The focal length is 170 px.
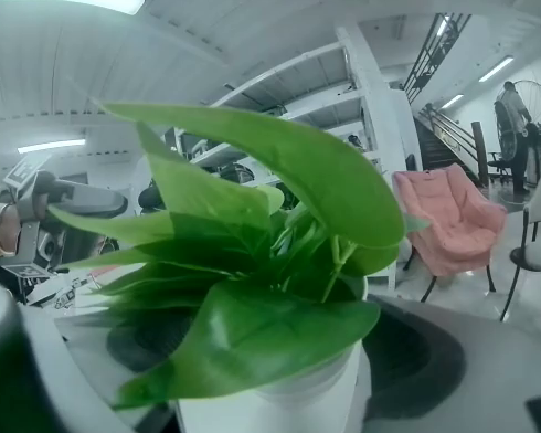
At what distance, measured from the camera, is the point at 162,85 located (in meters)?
1.832

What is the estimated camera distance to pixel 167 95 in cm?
207.9

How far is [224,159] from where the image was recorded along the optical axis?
6.387 ft

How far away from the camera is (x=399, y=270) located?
1.222 metres

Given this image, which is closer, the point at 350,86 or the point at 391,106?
the point at 391,106

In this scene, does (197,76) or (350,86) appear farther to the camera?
(197,76)

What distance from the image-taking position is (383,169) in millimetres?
911

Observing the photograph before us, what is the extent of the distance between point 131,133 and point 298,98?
345.7 cm

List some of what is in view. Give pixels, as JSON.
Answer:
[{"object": "white pot", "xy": [317, 380]}]

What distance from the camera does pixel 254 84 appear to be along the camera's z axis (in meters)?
1.155

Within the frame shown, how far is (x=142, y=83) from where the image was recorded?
161.4 centimetres

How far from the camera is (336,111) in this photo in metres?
1.089

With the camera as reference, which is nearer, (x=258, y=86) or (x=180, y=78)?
(x=258, y=86)

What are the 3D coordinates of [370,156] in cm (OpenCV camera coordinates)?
(63.7, -38.2, 93.0)

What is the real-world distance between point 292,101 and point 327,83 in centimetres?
41.6

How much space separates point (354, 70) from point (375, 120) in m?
0.520

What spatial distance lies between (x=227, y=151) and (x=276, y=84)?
807 millimetres

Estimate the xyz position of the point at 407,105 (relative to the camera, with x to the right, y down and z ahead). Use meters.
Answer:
(2.536, -2.030, 2.179)
